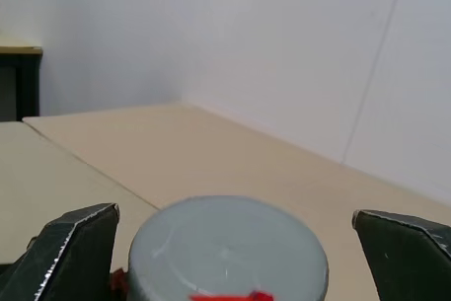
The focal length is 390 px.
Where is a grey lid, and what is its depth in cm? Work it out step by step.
Pixel: (228, 263)
Edges: (129, 273), (326, 278)
Span in the image = sqrt((326 - 129)^2 + (278 - 273)^2) = 197 px
Real span: about 4.2 cm
Depth = focal length * real span / span in the image = 390 * 4.2 / 197 = 8.3 cm
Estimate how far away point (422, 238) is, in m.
0.075
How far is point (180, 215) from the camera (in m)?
0.090
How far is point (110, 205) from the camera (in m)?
0.086
